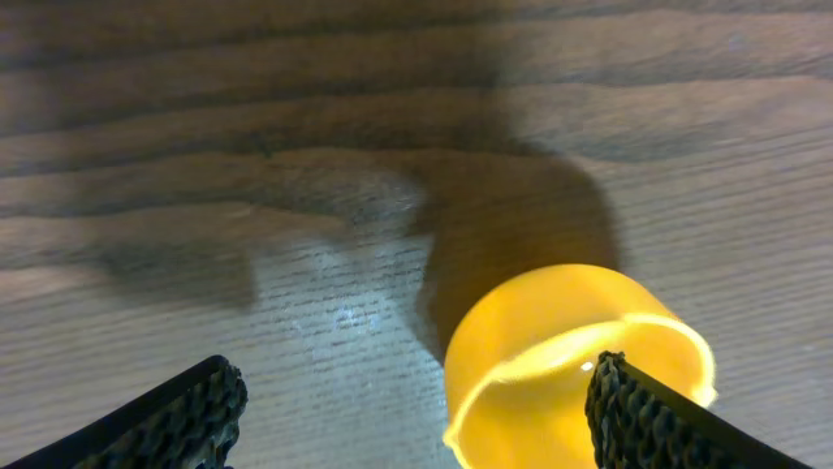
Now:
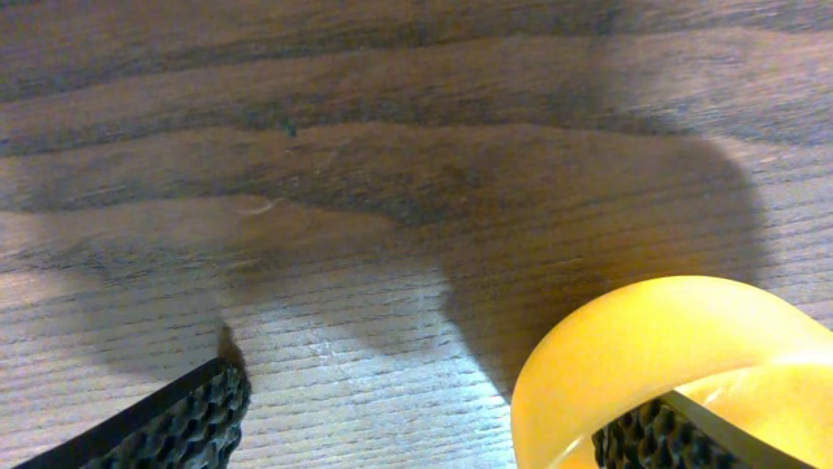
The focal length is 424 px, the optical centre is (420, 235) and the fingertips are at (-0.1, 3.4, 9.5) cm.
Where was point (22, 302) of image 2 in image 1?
[42, 292]
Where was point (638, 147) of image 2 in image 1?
[520, 165]
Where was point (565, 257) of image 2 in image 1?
[475, 245]
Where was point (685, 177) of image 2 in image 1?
[555, 185]
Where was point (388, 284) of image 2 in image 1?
[342, 269]
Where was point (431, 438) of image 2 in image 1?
[380, 401]
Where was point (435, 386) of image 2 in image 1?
[382, 354]
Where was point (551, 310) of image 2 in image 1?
[469, 287]
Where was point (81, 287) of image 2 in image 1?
[92, 278]
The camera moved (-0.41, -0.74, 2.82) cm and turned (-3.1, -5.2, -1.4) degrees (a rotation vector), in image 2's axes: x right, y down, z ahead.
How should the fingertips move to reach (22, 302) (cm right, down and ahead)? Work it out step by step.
Same point in image 1: (42, 292)
Lens distortion: small
Corrected for the turn = (42, 292) rotated by (3.1, 5.2, 1.4) degrees = (107, 257)
Shift in x = 107 - 22 = 85 px
Pixels from centre = 107 - 420 = -313 px
Depth = (focal length * move right - pixels from centre * move ahead) / shift = (424 * (-0.41) - (-313) * 2.82) / 85 = (-173.84 - (-882.66)) / 85 = 708.82 / 85 = 8.3 cm
Right of the camera = (x - centre x) * depth / focal length = (22 - 420) * 8.3 / 424 = -7.8 cm
Down from the camera = (y - centre y) * depth / focal length = (302 - 235) * 8.3 / 424 = 1.3 cm
Offset = (right, down, depth) - fingertips = (-7.8, 1.3, 8.3) - (-0.1, 3.4, 9.5) = (-7.7, -2.1, -1.2) cm
Between the fingers? no
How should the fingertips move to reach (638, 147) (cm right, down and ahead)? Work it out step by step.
Same point in image 1: (520, 165)
Lens distortion: small
Corrected for the turn = (520, 165) rotated by (3.1, 5.2, 1.4) degrees = (565, 142)
Shift in x = 565 - 638 = -73 px
Pixels from centre = 565 - 420 = 145 px
Depth = (focal length * move right - pixels from centre * move ahead) / shift = (424 * (-0.41) - 145 * 2.82) / (-73) = (-173.84 - 408.9) / (-73) = -582.74 / (-73) = 8.0 cm
Right of the camera = (x - centre x) * depth / focal length = (638 - 420) * 8.0 / 424 = 4.1 cm
Down from the camera = (y - centre y) * depth / focal length = (147 - 235) * 8.0 / 424 = -1.7 cm
Offset = (right, down, depth) - fingertips = (4.1, -1.7, 8.0) - (-0.1, 3.4, 9.5) = (4.2, -5.1, -1.5) cm
Between the fingers? no
